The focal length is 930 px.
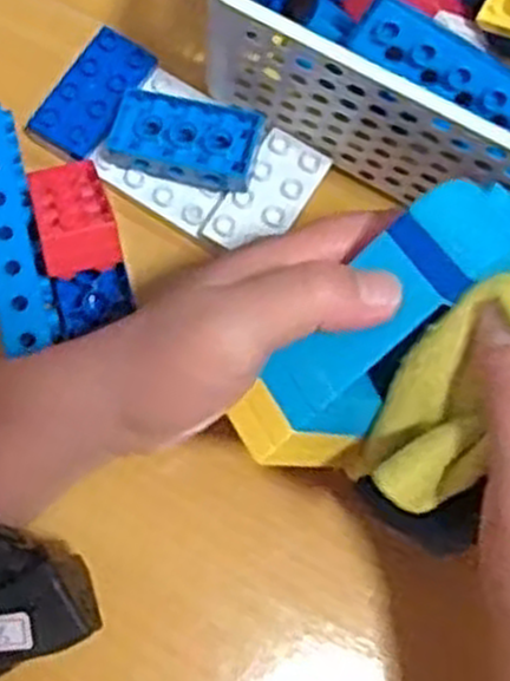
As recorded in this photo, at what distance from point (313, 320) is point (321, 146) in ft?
0.502

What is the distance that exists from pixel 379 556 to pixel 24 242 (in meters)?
0.196

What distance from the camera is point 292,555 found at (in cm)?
39.5

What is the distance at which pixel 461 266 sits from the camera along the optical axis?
301mm

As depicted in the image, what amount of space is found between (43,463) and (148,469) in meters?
0.088

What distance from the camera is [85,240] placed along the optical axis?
0.374m

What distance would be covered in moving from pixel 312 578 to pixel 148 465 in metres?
0.081

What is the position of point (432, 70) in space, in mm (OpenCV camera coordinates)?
(66, -101, 350)

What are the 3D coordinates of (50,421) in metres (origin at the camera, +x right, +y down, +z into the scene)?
(-0.072, 0.028, 0.326)

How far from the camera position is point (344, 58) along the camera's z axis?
1.156 feet

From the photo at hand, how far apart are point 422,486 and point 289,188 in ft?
0.504

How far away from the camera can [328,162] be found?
1.404ft

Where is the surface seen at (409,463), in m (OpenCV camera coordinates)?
(0.050, 0.039, 0.328)

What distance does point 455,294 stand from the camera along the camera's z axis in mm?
304

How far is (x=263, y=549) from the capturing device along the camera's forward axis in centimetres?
39.6

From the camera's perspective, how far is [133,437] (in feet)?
1.081

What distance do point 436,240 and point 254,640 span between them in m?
0.181

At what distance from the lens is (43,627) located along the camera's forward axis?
1.115 ft
